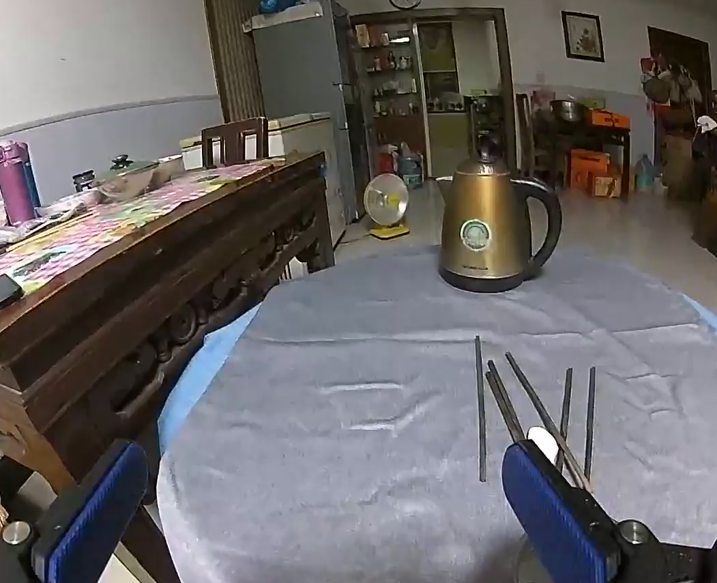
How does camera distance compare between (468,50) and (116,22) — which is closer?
(116,22)

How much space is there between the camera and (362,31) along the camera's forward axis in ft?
13.213

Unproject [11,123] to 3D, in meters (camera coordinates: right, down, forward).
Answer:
(-1.164, -0.615, 0.986)

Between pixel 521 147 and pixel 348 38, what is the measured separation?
225.0 cm

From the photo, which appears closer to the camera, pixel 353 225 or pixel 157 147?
pixel 157 147

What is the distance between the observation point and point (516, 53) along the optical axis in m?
3.824

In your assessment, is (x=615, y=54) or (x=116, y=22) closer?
(x=116, y=22)

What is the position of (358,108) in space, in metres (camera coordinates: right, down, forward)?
(0.024, -1.537, 3.288)

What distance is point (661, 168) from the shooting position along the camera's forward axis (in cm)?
381.2

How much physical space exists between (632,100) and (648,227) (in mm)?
2052

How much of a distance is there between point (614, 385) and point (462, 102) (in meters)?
4.776

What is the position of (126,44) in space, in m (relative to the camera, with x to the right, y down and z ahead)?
(-1.051, -1.199, 1.508)

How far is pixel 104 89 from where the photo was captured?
142.4 cm

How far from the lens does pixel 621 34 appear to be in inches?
132.31

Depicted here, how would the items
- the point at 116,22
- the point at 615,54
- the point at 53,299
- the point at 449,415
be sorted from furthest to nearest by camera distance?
the point at 615,54, the point at 116,22, the point at 449,415, the point at 53,299

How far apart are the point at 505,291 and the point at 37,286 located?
66.5cm

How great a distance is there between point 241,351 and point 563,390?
0.426m

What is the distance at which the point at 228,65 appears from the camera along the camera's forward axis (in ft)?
8.014

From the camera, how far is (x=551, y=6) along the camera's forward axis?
11.330 feet

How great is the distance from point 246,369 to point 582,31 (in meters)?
4.988

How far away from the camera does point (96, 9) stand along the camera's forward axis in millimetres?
1268

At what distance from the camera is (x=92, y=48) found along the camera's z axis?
1304mm

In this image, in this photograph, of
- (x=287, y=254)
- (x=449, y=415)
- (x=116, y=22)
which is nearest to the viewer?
(x=449, y=415)
